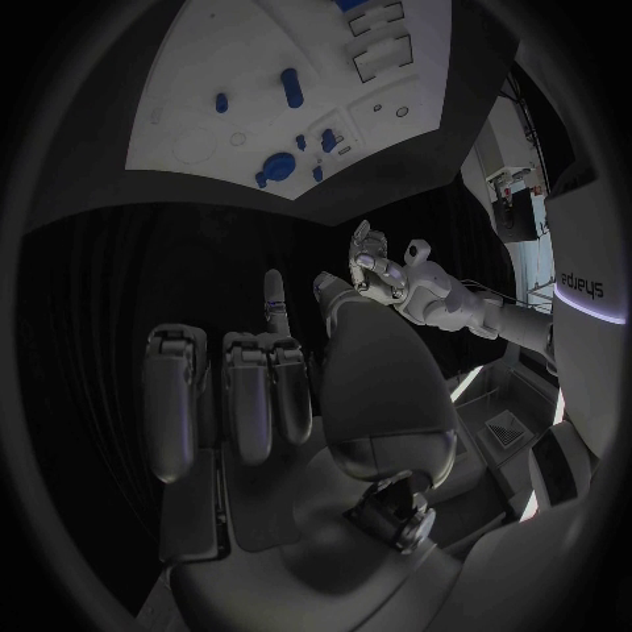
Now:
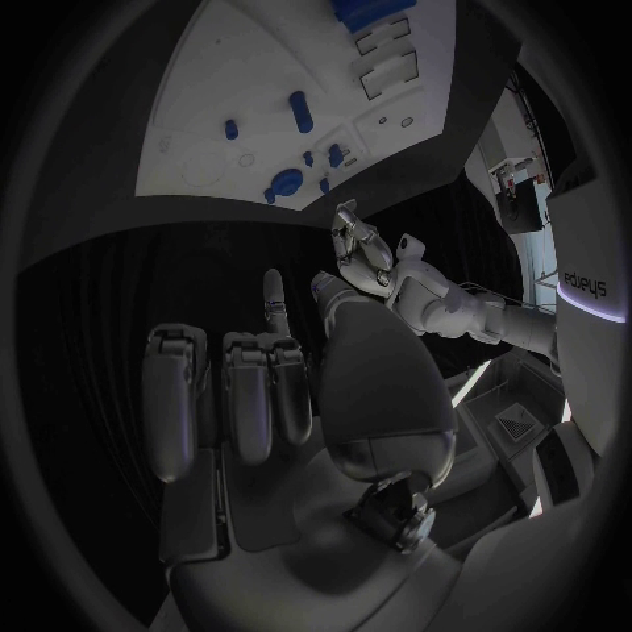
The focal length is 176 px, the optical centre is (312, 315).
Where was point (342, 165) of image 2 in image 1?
[336, 152]
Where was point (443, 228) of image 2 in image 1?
[438, 232]
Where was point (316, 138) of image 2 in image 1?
[309, 122]
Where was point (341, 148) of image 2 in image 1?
[335, 134]
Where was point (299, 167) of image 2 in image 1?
[291, 151]
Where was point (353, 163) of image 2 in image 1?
[347, 152]
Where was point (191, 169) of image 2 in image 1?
[182, 144]
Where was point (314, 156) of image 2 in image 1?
[306, 140]
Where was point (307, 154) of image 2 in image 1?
[300, 138]
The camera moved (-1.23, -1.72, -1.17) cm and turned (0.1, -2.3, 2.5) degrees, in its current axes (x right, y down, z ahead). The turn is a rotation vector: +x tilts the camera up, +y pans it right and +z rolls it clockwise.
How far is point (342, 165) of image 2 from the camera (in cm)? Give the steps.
Same point in image 1: (336, 152)
Lens distortion: too large to triangulate
Depth by eye ≈ 29.1 cm
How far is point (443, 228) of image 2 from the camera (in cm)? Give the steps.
Same point in image 1: (438, 232)
Lens distortion: too large to triangulate
Depth by eye ≈ 93.0 cm
